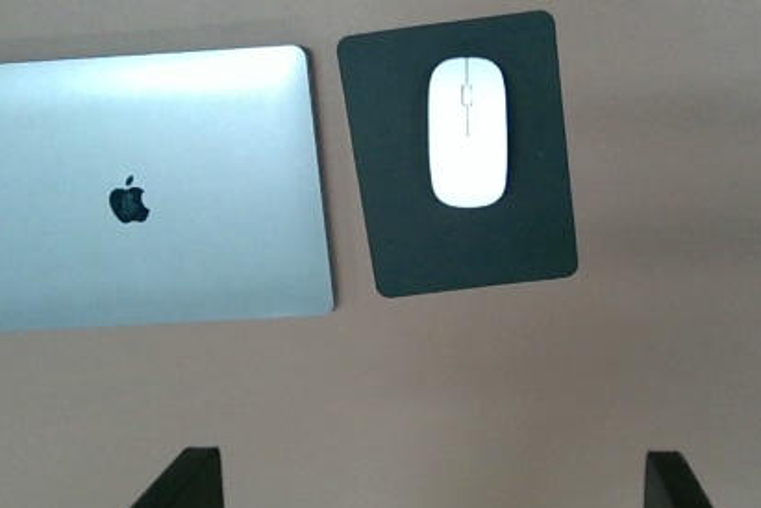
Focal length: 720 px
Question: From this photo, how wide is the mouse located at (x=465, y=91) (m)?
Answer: 0.059

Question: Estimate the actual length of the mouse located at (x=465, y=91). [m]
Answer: 0.111

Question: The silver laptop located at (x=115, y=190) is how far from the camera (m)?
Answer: 0.555

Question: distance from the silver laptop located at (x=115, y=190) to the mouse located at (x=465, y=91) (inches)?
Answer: 11.2

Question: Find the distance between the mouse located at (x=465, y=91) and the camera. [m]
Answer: 0.523

